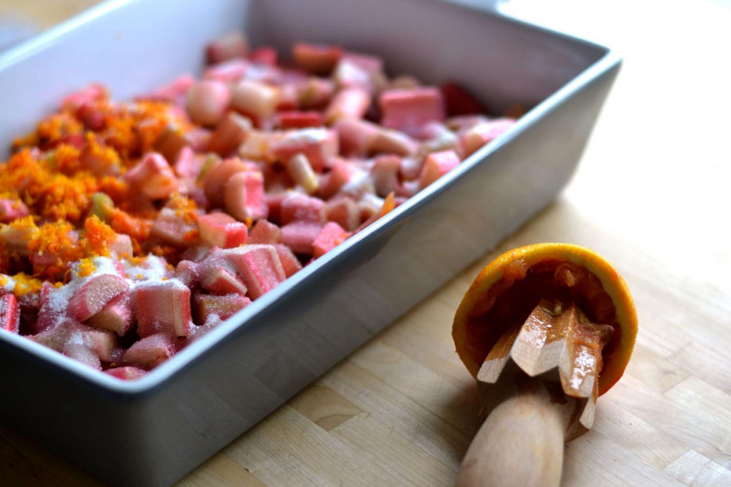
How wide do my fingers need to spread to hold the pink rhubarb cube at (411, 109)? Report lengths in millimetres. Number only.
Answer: 23
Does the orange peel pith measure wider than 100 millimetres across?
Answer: No
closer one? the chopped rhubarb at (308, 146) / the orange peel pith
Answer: orange peel pith
